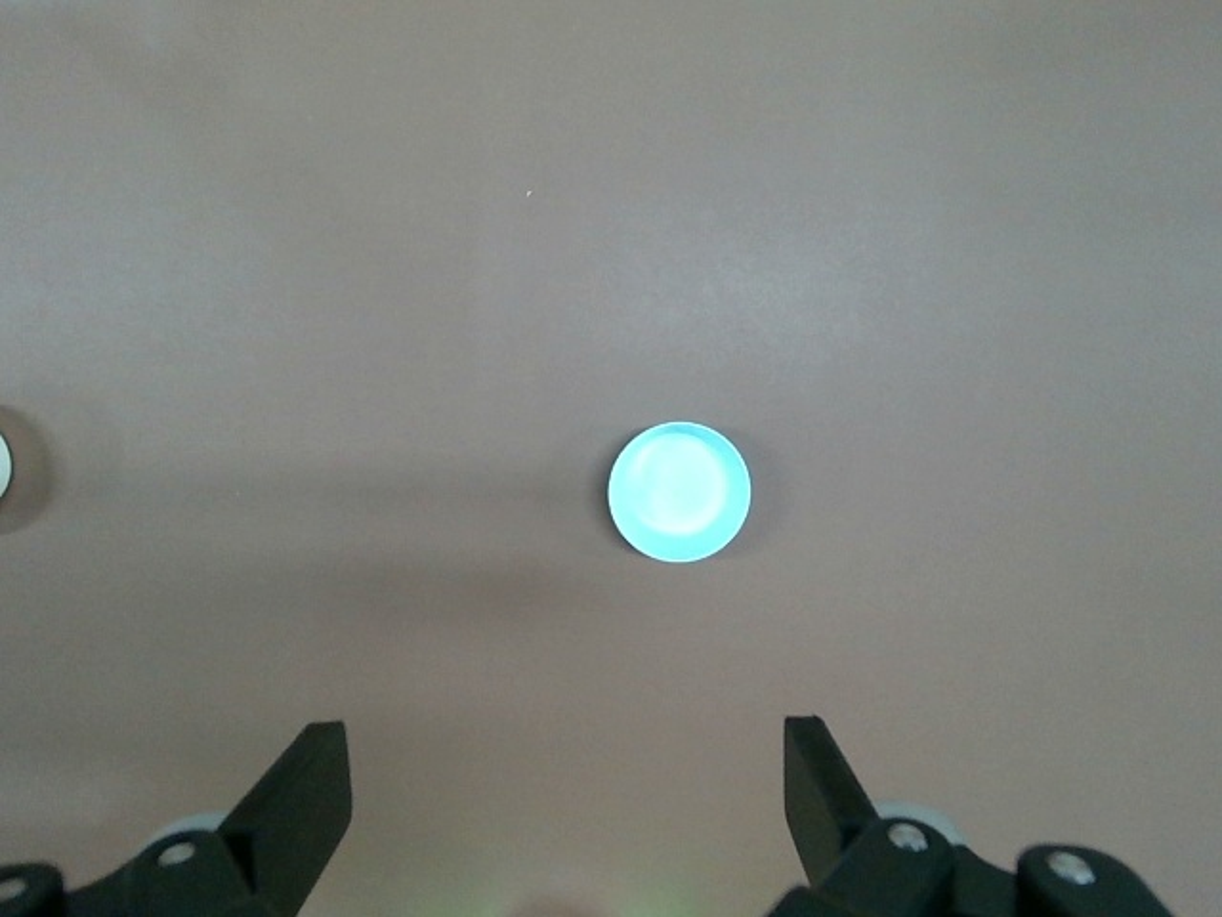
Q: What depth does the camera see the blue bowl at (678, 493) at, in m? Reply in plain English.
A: From where the picture was taken, the blue bowl at (678, 493) is about 0.652 metres away.
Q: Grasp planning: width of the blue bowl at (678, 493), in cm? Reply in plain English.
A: The breadth of the blue bowl at (678, 493) is about 12.3 centimetres.
